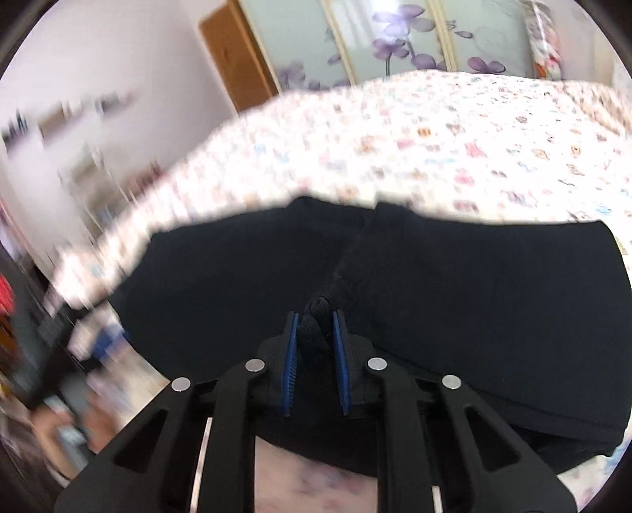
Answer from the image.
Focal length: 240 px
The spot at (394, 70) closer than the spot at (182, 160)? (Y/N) Y
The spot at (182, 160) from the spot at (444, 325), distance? 294.4 cm
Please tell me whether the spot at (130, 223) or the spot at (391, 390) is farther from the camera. the spot at (130, 223)
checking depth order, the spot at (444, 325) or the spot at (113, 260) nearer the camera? the spot at (444, 325)
